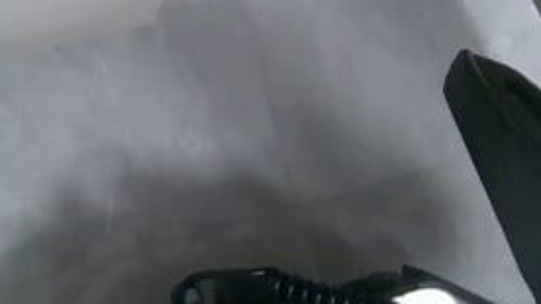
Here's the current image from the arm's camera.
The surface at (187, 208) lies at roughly 28in from the camera.
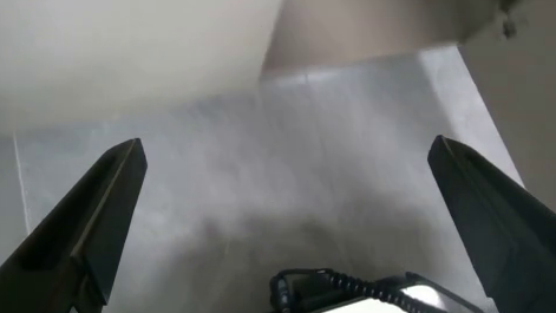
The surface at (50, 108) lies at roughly 18in from the camera.
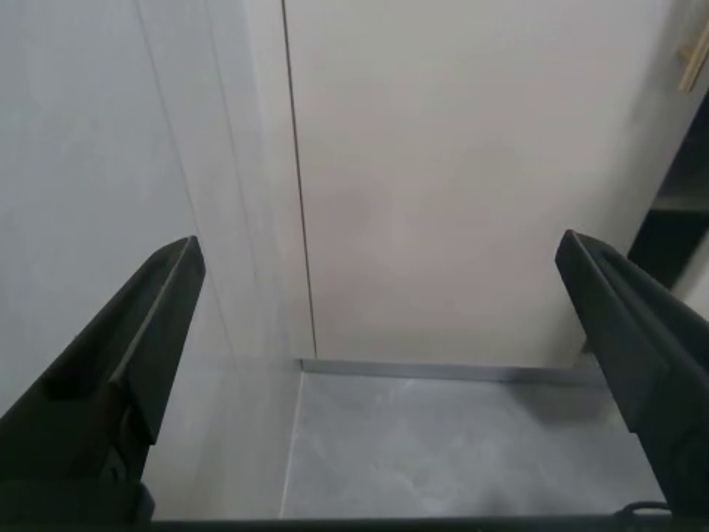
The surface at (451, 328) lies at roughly 28in from the camera.
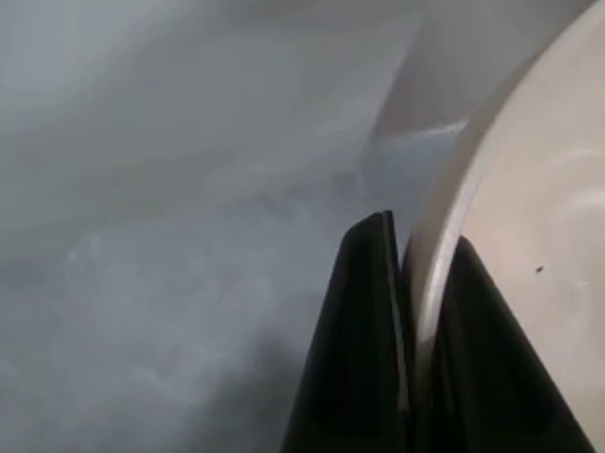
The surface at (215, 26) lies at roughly 10in from the camera.
